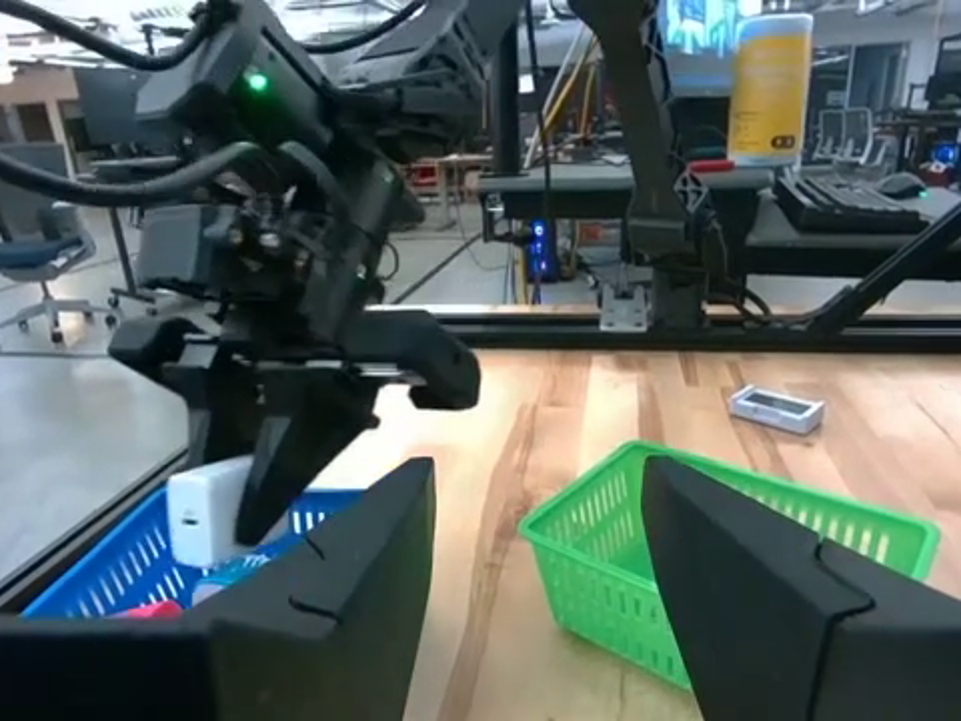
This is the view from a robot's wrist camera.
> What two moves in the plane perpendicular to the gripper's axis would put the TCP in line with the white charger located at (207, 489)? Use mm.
Left 127 mm, down 85 mm.
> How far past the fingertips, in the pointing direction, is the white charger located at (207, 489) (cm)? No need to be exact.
14 cm.
